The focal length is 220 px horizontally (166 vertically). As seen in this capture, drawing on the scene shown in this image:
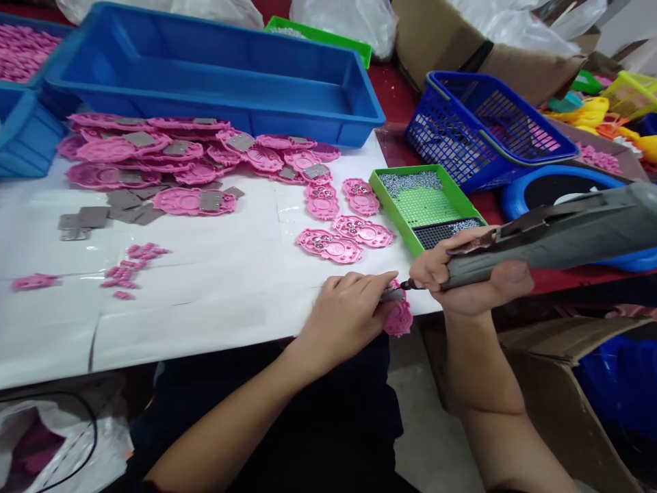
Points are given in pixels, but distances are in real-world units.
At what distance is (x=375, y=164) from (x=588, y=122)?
2.284ft

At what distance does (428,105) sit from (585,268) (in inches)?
20.03

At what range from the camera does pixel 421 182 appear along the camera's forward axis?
389 mm

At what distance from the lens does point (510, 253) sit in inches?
4.96

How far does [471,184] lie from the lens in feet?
1.201

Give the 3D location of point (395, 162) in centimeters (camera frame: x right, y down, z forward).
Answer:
(13.7, -22.3, 42.3)

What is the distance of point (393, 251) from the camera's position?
1.076 ft

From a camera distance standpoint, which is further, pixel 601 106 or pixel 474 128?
pixel 601 106

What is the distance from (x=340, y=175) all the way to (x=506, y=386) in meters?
0.458

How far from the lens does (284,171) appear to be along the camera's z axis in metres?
0.352

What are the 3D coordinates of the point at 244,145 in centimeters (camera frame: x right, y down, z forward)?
(-12.0, -19.5, 32.9)

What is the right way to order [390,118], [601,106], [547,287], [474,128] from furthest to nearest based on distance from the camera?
[601,106] → [390,118] → [547,287] → [474,128]

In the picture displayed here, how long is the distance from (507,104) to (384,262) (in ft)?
1.522

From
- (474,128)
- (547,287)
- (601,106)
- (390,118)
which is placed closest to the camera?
(474,128)

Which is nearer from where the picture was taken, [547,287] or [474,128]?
[474,128]

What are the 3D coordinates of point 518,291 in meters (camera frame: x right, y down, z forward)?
(0.121, 0.038, 0.128)

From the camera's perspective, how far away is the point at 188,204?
313mm

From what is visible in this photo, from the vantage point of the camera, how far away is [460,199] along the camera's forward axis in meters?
0.362

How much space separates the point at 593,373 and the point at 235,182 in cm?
94.5

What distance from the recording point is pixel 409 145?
17.78 inches

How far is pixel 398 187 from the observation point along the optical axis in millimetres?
374

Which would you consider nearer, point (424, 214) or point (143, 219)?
point (143, 219)

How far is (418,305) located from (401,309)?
3.4cm
